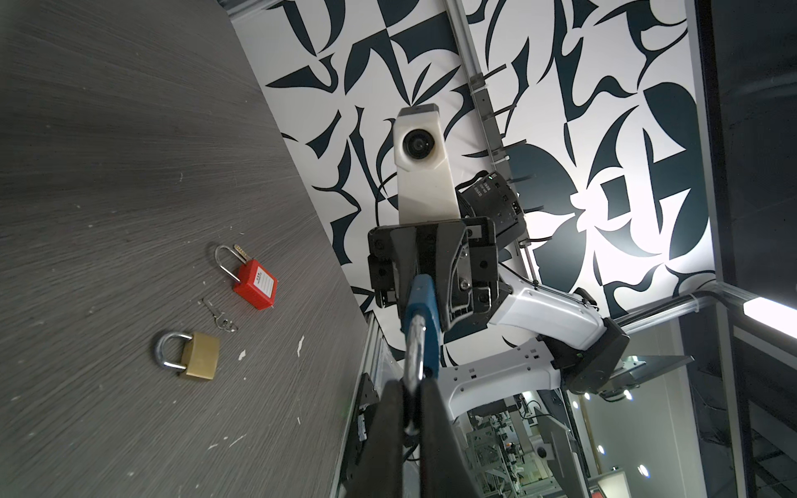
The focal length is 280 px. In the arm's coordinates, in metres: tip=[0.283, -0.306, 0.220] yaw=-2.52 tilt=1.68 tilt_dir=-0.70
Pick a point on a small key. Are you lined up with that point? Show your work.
Small key: pixel (225, 324)
Going straight down, the gripper lands: below the image
Gap right in the image ≈ -0.013 m
Gap up in the image ≈ 0.189 m
Image right, in the arm's axes = (cos(yaw), sin(yaw)) = (cos(-2.52), sin(-2.52)) = (-0.813, -0.582)
Image up, in the arm's axes = (-sin(yaw), cos(yaw)) = (0.582, -0.813)
Move = gap right × image right + gap up × image up = -0.013 × (-0.813, -0.582) + 0.189 × (0.582, -0.813) = (0.121, -0.146) m
Target = tip + move = (0.283, -0.306) + (0.121, -0.146) = (0.404, -0.452) m
Distance to move = √(0.121² + (-0.146)²) = 0.190 m
Lined up (within 0.02 m)? 0.190 ≥ 0.02, so no
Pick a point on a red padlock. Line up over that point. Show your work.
Red padlock: pixel (255, 287)
Going straight down, the gripper lands: below the image
Gap right in the image ≈ -0.029 m
Gap up in the image ≈ 0.227 m
Image right, in the arm's axes = (cos(yaw), sin(yaw)) = (cos(-2.52), sin(-2.52)) = (-0.813, -0.582)
Image up, in the arm's axes = (-sin(yaw), cos(yaw)) = (0.582, -0.813)
Move = gap right × image right + gap up × image up = -0.029 × (-0.813, -0.582) + 0.227 × (0.582, -0.813) = (0.156, -0.168) m
Target = tip + move = (0.283, -0.306) + (0.156, -0.168) = (0.439, -0.474) m
Distance to move = √(0.156² + (-0.168)²) = 0.229 m
Lined up already (within 0.02 m)? 0.229 ≥ 0.02, so no
